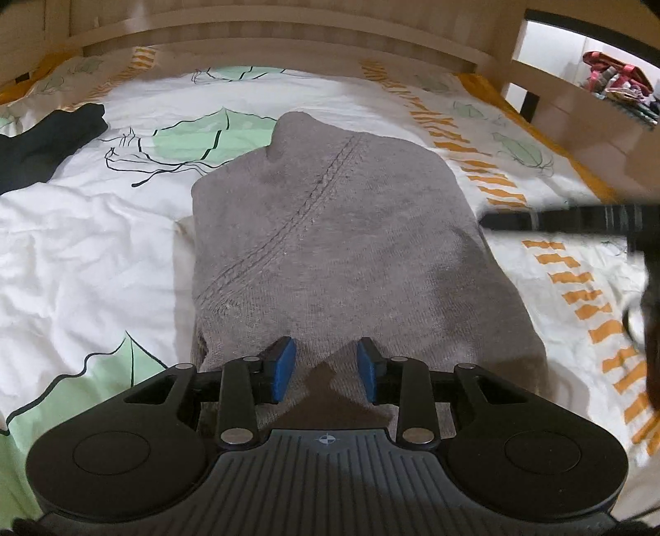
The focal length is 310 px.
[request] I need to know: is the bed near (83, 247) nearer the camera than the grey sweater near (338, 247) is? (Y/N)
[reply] N
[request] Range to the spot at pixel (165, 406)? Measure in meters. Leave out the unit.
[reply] 0.066
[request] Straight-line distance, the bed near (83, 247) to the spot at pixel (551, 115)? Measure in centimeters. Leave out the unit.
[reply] 129.6
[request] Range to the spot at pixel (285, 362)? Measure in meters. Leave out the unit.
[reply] 0.109
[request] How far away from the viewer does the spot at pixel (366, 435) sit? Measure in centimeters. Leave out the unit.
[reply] 6.2
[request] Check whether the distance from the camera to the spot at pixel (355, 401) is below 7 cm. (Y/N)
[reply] N
